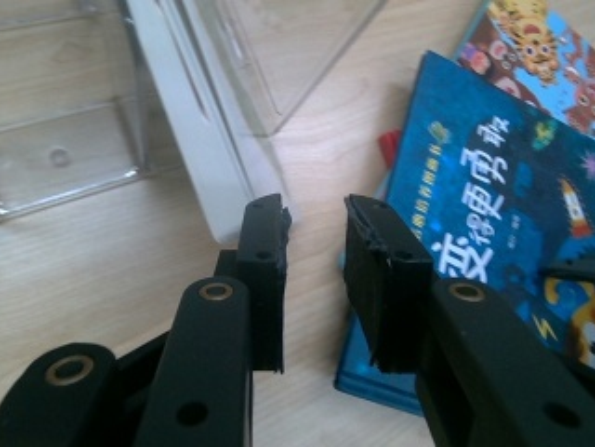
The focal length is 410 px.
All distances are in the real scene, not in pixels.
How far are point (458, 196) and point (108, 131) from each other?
0.21 metres

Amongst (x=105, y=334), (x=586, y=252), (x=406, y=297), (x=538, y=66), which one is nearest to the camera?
(x=406, y=297)

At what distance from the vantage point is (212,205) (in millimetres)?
110

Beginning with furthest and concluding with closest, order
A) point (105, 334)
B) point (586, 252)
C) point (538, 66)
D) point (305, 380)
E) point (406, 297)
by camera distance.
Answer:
1. point (538, 66)
2. point (586, 252)
3. point (305, 380)
4. point (105, 334)
5. point (406, 297)

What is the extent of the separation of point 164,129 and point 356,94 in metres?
0.13

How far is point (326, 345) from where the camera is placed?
242mm

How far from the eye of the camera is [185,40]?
114 millimetres

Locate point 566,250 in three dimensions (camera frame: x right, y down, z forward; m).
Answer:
(0.178, 0.018, 0.277)

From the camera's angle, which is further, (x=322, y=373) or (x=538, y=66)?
(x=538, y=66)

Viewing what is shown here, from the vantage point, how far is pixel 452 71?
26.9 cm

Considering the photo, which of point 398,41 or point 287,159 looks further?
point 398,41

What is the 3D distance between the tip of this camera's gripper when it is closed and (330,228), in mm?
144

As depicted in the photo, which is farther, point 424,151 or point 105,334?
point 424,151

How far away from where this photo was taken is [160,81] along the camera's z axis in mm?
110

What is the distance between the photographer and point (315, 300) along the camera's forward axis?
244 mm

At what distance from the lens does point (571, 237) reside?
280 mm

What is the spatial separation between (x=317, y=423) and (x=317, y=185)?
0.14m

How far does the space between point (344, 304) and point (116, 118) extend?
0.17m

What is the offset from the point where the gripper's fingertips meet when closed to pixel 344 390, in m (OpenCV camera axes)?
(0.021, 0.085, 0.101)

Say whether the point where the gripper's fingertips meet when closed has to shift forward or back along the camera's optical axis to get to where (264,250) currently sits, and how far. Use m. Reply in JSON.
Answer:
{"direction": "back", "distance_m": 0.030}

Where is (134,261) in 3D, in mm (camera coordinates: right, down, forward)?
(-88, 21, 214)

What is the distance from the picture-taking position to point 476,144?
26.6 centimetres

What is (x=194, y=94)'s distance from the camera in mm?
113

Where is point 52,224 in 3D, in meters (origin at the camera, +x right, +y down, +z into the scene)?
(-0.128, 0.001, 0.203)

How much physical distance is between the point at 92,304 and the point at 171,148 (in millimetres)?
96

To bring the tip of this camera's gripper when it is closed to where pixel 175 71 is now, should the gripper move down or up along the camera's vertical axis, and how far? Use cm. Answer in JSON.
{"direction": "up", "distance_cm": 4.4}

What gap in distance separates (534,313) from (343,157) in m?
0.15
